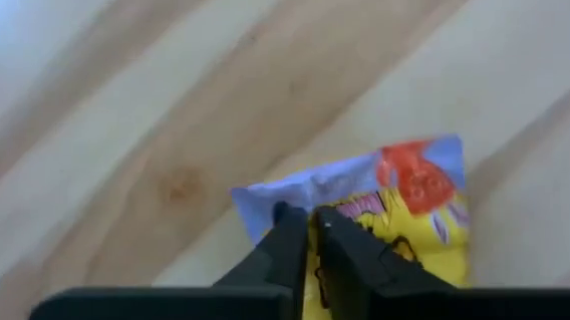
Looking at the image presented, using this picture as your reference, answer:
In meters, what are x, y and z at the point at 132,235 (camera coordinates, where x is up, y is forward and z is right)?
(-0.028, 0.121, -0.057)

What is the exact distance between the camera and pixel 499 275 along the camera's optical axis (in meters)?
0.11

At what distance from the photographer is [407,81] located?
109mm

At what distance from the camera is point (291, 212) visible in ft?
0.33

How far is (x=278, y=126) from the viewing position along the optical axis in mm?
114

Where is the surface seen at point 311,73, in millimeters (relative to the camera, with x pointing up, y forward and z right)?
(29, 111, 9)

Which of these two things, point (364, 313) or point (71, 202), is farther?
point (71, 202)

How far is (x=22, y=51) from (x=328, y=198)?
0.13 metres

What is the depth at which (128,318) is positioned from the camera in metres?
0.04

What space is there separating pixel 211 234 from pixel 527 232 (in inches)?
4.27

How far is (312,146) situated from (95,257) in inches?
3.65

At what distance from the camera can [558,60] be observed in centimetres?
10.4

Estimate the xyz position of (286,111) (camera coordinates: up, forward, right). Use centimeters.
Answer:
(1.7, 11.3, 0.0)

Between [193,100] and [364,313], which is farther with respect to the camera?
[193,100]

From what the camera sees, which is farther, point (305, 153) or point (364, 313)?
point (305, 153)

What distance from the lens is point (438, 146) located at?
3.99 inches

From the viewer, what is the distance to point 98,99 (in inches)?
4.68

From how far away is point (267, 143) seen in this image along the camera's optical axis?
4.50 inches

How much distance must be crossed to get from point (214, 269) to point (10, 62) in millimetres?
110

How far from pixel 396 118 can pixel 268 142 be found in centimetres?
4.4

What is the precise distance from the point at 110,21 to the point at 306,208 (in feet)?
0.32
